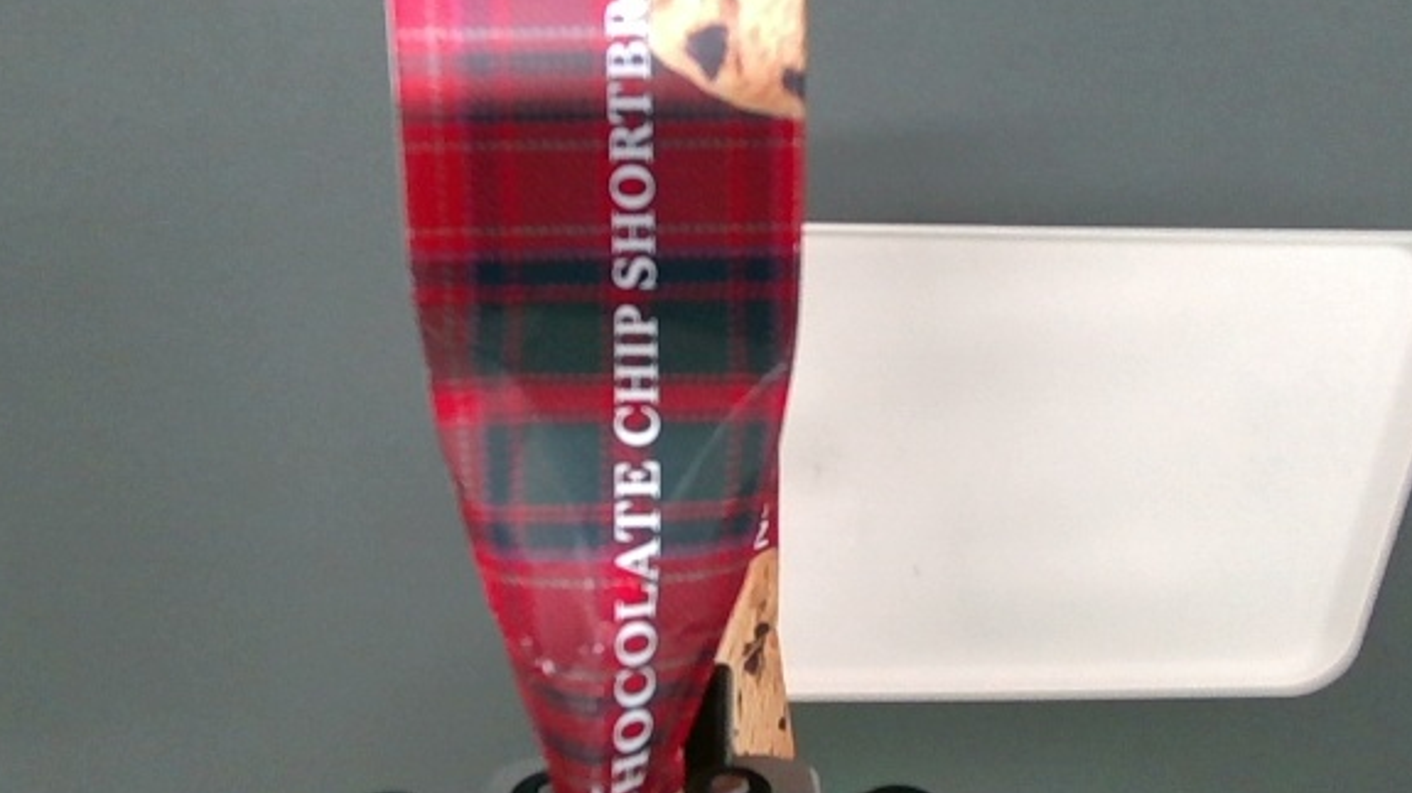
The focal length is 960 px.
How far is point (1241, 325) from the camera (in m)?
0.463
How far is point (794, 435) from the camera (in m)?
0.480
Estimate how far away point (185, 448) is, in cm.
47.1
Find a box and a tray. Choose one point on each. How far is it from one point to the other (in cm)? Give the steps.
Box: at (610, 288), depth ≈ 8.5 cm
Tray: at (1091, 457), depth ≈ 48.9 cm
Offset across the image ≈ 20.2 cm
Depth offset = 48.9 − 8.5 = 40.4 cm
Straight-line distance = √(offset across the image² + depth offset²) = √(20.2² + 40.4²) = 45.2 cm
